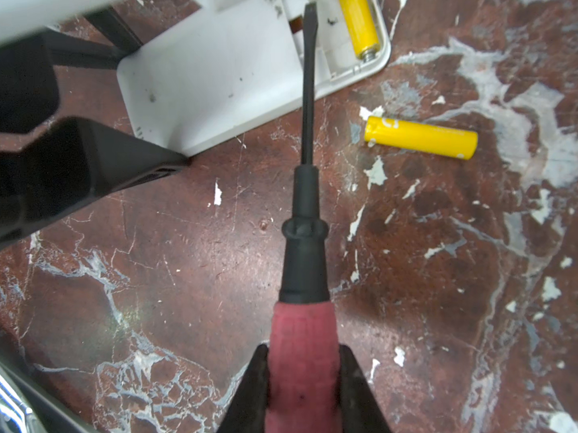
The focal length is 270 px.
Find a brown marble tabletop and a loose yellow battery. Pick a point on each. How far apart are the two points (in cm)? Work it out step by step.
Brown marble tabletop: at (508, 293), depth ≈ 11.5 cm
Loose yellow battery: at (421, 138), depth ≈ 11.1 cm
Gap in the image plane ≈ 7.2 cm
Depth gap = 11.5 - 11.1 = 0.4 cm
Distance = √(gap in the image plane² + depth gap²) = √(7.2² + 0.4²) = 7.2 cm
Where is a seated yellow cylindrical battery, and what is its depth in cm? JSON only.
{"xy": [353, 1], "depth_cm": 11.0}
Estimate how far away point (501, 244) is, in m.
0.114
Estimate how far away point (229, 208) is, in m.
0.146
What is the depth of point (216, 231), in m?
0.149
